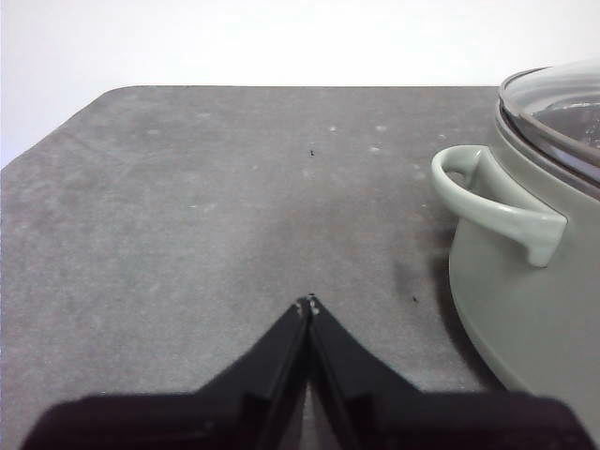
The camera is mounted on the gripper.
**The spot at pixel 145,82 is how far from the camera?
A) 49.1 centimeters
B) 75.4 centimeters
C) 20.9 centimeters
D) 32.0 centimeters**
B)

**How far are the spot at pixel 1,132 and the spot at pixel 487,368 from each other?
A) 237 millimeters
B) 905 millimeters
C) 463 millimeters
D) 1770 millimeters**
B)

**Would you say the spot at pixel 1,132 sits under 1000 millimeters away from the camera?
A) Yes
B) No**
A)

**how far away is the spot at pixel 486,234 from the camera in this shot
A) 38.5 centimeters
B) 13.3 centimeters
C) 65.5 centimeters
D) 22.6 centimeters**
D)

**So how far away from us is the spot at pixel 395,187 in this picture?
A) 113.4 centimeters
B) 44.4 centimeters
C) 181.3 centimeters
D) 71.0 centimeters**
B)

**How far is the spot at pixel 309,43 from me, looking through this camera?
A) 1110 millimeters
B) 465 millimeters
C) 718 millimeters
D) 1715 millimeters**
C)

